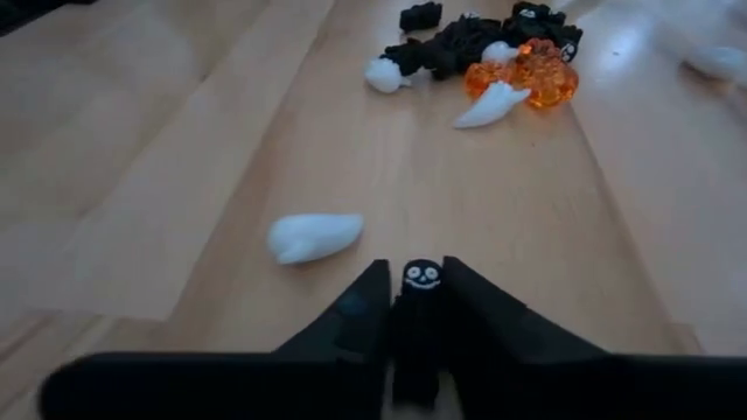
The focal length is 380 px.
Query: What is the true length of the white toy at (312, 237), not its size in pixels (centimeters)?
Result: 2.8 centimeters
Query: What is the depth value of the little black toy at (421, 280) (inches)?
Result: 3.7 inches
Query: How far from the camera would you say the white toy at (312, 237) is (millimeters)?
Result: 114 millimeters
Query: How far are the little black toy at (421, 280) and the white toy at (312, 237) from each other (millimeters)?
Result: 38 millimeters
